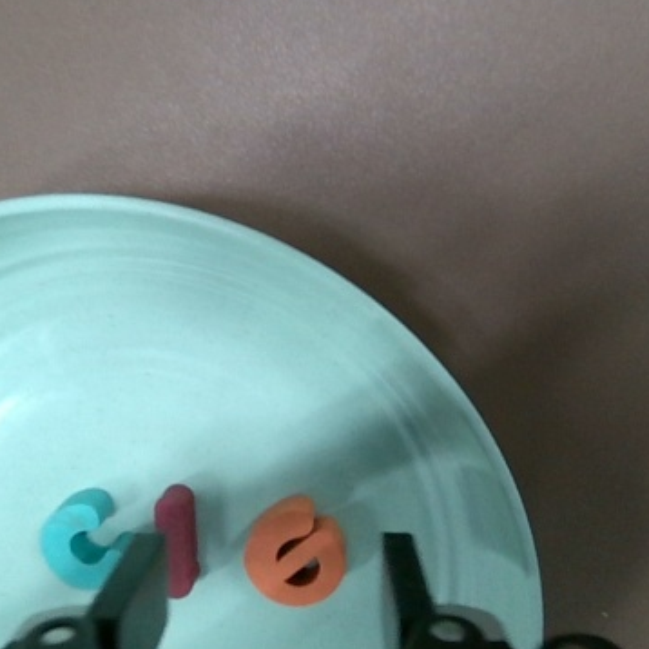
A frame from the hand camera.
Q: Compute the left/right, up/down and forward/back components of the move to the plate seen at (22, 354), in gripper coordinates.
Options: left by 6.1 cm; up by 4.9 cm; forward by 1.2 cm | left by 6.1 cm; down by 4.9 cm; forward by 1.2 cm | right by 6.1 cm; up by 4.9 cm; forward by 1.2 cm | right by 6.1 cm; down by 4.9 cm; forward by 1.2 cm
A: left by 6.1 cm; up by 4.9 cm; forward by 1.2 cm
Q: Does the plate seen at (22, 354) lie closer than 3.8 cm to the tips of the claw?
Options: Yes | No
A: No
